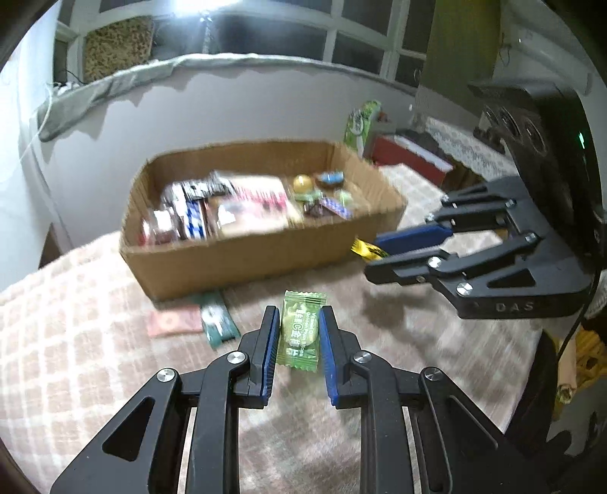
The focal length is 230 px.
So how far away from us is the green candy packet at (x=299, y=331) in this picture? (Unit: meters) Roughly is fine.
~0.12 meters
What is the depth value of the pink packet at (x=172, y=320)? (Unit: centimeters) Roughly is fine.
~16 centimeters
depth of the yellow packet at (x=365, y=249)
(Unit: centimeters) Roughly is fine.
~15 centimeters
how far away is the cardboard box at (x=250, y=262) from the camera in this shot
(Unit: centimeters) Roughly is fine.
~18 centimeters
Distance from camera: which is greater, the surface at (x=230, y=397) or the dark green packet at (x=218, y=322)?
the dark green packet at (x=218, y=322)
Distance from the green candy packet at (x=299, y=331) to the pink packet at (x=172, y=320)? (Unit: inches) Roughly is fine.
~4 inches
